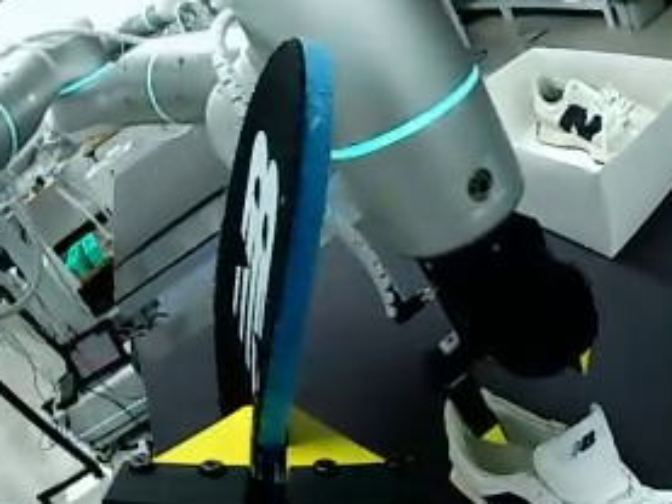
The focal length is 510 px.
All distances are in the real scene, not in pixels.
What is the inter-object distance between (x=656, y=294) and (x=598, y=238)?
11.6 cm

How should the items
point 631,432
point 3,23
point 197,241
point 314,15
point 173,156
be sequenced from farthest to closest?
point 3,23
point 173,156
point 197,241
point 631,432
point 314,15

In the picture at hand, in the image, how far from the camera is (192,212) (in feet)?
4.84

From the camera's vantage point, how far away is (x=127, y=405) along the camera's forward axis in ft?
6.15

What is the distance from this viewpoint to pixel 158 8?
4.619ft

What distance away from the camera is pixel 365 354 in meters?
0.71

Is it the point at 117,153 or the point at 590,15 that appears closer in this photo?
the point at 590,15

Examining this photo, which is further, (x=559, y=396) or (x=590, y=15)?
(x=590, y=15)

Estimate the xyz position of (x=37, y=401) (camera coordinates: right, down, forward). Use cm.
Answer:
(-174.6, 92.6, 257.5)

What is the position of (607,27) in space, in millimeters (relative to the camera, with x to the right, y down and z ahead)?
(1915, -1480, 2898)

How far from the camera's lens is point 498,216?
0.874ft

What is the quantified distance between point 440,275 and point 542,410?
30.3 cm

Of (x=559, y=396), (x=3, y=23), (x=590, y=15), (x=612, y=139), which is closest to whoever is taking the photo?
(x=559, y=396)

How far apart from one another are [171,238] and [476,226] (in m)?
1.26

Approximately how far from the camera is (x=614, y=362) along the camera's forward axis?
503 millimetres

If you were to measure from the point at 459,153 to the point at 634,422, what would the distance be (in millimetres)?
385

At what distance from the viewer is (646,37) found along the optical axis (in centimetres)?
255.3

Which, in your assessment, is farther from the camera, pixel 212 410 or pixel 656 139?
pixel 212 410

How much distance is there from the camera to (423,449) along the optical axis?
1.791 ft

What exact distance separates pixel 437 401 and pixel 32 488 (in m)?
2.34

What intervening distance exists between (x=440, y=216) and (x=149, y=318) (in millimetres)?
1156

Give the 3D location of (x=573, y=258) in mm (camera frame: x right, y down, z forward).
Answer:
(329, 12, 650)

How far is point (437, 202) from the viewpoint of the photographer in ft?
0.84
